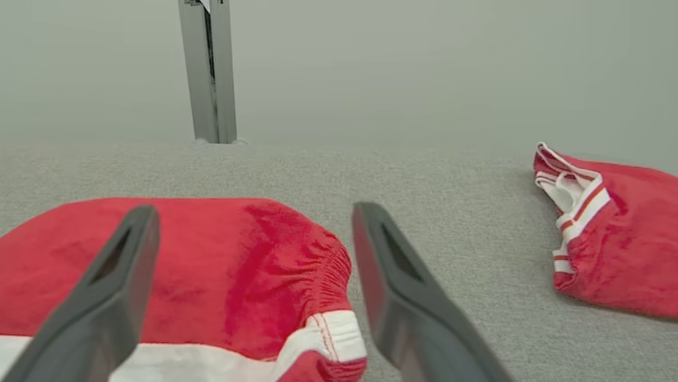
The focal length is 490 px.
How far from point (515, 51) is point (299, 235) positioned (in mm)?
624

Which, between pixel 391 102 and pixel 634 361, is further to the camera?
pixel 391 102

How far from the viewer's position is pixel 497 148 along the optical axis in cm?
83.7

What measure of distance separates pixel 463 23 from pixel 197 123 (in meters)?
0.443

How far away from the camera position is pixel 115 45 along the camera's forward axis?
0.751 meters

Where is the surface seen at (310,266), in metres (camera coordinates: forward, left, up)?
(0.246, 0.014, -0.037)

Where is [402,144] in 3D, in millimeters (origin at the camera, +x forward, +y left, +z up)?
(845, -102, 77)

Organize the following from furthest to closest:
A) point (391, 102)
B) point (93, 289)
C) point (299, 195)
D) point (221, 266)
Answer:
point (391, 102) → point (299, 195) → point (221, 266) → point (93, 289)

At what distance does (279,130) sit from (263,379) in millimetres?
662

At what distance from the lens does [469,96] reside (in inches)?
31.69

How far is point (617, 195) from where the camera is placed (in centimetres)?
38.4

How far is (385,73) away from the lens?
2.575 ft

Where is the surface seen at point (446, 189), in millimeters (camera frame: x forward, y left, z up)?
(449, -90, 2)

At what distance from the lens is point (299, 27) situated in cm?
74.4

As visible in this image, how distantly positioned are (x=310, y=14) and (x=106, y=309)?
2.356 feet

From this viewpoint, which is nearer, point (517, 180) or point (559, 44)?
point (517, 180)

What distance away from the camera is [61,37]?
2.428 feet

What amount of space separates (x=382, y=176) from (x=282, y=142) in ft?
1.300

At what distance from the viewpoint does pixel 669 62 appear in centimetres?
78.5

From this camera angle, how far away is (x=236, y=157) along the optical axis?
0.485 meters

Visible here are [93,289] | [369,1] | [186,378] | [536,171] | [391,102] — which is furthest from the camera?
[391,102]

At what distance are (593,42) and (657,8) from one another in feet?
0.282

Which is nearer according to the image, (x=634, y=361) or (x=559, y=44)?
(x=634, y=361)
